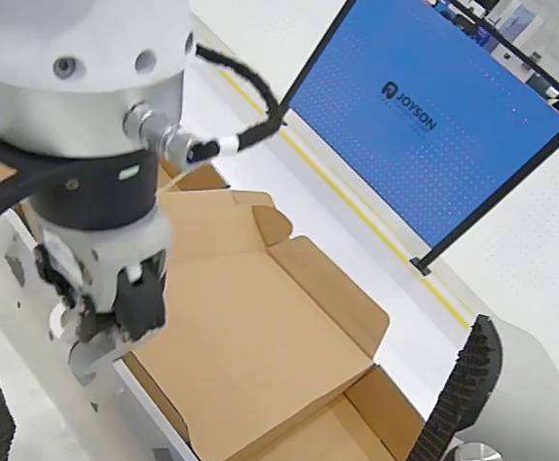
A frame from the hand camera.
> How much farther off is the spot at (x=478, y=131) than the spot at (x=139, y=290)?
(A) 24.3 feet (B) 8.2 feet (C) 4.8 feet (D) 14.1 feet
B
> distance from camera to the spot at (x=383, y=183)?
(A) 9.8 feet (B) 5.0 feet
A
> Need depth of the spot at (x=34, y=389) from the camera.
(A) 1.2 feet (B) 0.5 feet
A
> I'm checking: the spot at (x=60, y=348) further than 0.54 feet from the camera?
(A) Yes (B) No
A
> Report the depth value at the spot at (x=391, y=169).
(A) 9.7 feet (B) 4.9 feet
A
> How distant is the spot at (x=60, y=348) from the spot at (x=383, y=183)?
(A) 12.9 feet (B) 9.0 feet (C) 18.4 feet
B
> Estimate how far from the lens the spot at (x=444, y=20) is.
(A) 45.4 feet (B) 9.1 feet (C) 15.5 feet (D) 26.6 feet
B
